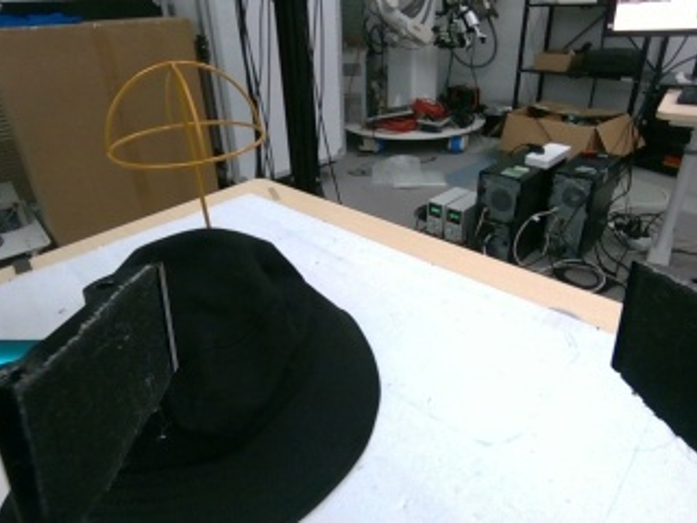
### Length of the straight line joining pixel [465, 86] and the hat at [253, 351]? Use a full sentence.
The direct distance between pixel [465, 86] and the hat at [253, 351] works out to 358.7 cm.

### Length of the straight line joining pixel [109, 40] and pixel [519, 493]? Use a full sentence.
The direct distance between pixel [109, 40] and pixel [519, 493] works out to 206.5 cm.

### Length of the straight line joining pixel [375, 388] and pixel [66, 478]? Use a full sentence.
The direct distance between pixel [375, 388] and pixel [66, 478] works out to 36.9 cm.

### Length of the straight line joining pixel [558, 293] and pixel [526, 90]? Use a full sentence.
The direct distance between pixel [558, 293] and pixel [526, 90] works out to 328.1 cm.

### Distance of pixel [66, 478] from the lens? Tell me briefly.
From the lens, pixel [66, 478] is about 6.0 cm away.

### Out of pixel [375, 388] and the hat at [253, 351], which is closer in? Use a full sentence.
Comparing pixel [375, 388] with the hat at [253, 351], the nearer to the camera is the hat at [253, 351].

